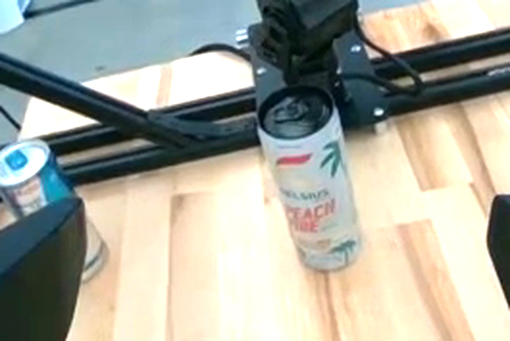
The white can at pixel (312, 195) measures 52 millimetres across.
